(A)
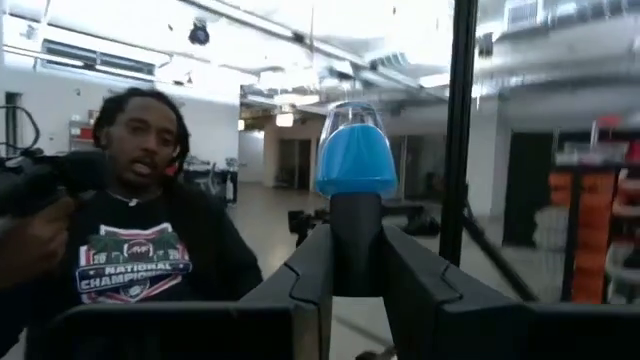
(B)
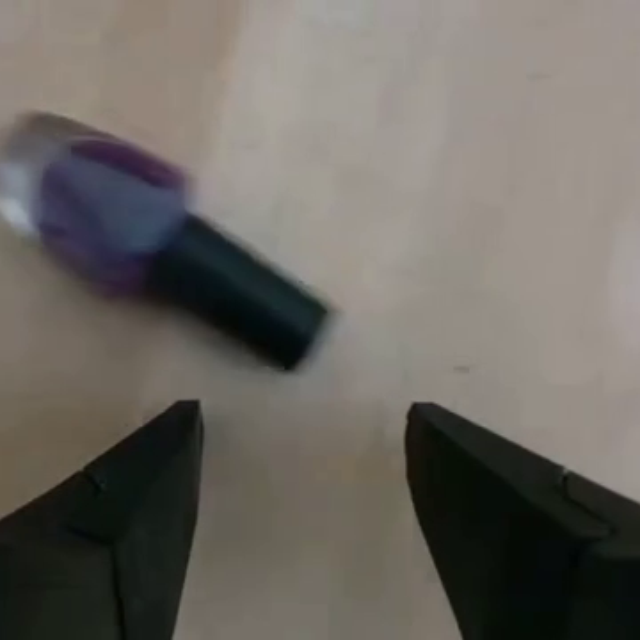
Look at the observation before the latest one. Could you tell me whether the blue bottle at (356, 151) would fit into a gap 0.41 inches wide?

No

